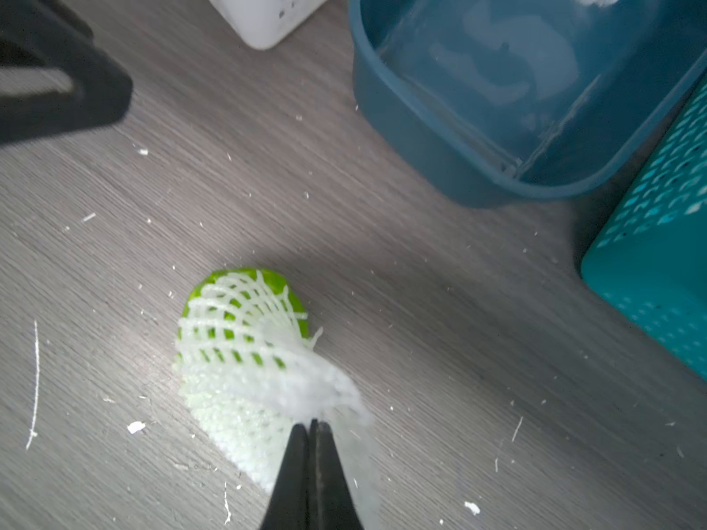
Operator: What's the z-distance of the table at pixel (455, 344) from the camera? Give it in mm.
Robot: 211
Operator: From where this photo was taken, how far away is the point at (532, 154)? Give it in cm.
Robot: 22.4
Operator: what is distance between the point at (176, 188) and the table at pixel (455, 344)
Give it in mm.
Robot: 218
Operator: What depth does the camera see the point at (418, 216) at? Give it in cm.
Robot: 21.5
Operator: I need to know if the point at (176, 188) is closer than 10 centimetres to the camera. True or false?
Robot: False.
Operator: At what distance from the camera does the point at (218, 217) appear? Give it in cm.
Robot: 19.8
